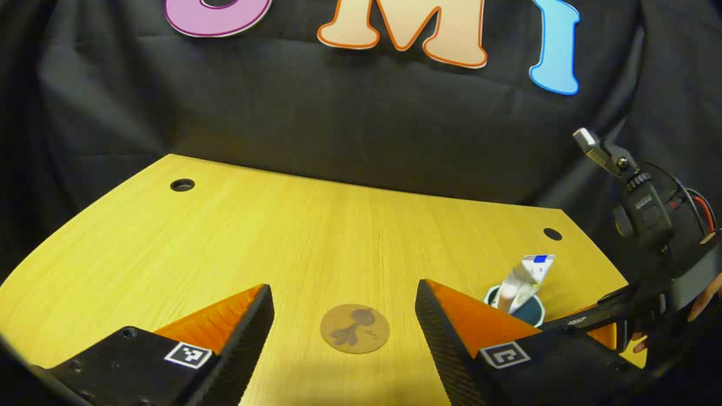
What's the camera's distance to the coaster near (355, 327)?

32.1 cm

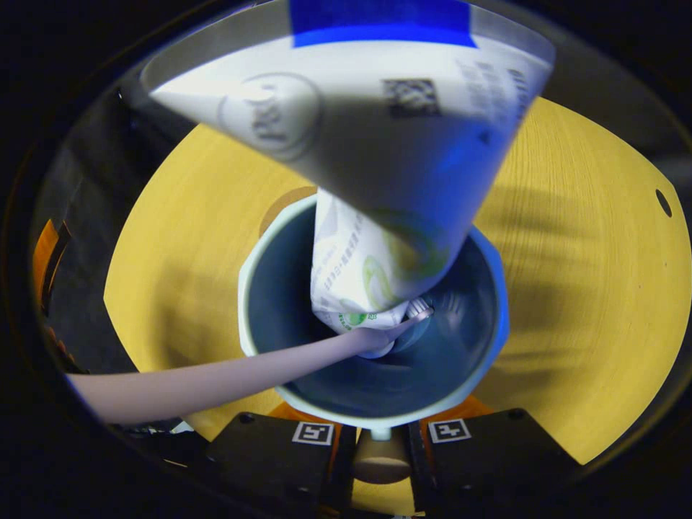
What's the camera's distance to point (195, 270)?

24.0 cm

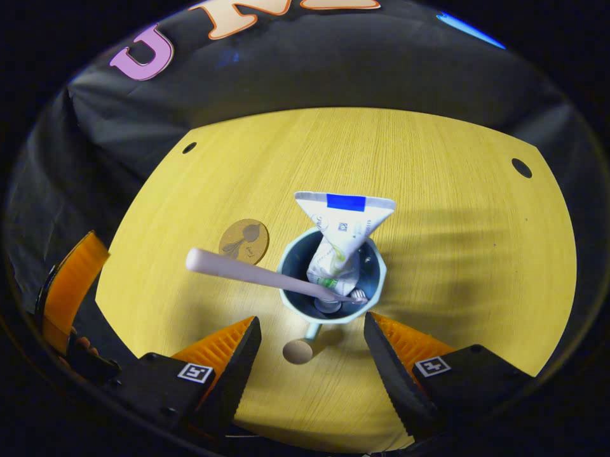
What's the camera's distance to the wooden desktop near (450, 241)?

20.9 cm

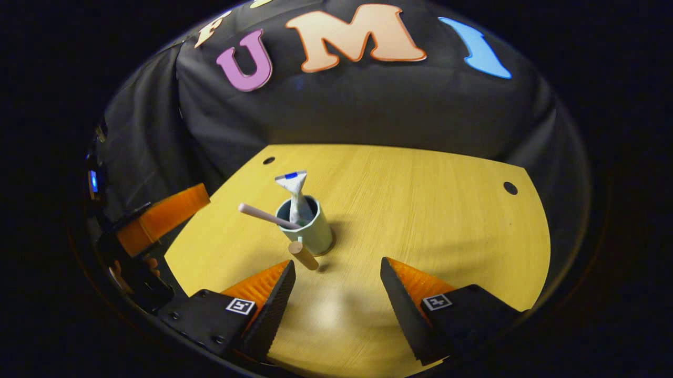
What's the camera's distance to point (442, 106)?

38.0 cm

